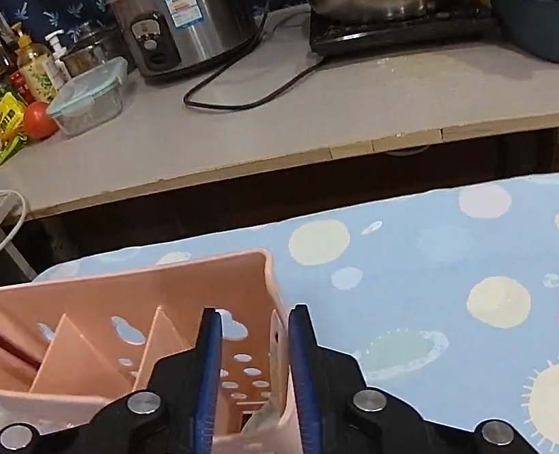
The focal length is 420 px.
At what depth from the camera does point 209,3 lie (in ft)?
2.049

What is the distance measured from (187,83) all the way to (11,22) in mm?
698

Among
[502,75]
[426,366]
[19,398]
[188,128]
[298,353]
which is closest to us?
[298,353]

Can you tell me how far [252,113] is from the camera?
0.519 m

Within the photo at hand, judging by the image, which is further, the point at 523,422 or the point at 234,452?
the point at 523,422

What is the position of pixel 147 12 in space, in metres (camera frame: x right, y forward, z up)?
(-0.214, 0.605, 0.354)

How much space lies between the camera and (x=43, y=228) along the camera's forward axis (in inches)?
25.82

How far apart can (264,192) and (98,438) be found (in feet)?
1.435

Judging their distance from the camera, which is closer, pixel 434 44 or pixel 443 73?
pixel 443 73

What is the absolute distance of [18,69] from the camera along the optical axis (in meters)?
0.800

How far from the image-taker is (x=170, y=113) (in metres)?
0.604

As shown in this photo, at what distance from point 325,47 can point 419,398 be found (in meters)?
0.481

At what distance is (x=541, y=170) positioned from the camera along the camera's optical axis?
1.714ft

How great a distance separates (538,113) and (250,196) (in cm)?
34.3

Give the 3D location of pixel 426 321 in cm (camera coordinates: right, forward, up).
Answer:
(10.2, 27.4, -6.5)

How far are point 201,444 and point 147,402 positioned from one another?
0.014m

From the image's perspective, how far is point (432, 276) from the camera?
30.1 cm

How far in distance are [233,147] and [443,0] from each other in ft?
1.256

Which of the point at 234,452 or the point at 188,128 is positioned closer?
the point at 234,452

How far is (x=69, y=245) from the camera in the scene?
707 mm

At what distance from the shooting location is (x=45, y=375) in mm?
177

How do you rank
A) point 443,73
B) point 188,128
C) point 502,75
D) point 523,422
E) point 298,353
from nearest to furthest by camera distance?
point 298,353
point 523,422
point 502,75
point 443,73
point 188,128

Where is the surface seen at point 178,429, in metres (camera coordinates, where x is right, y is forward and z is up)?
(-0.019, 0.074, -0.040)
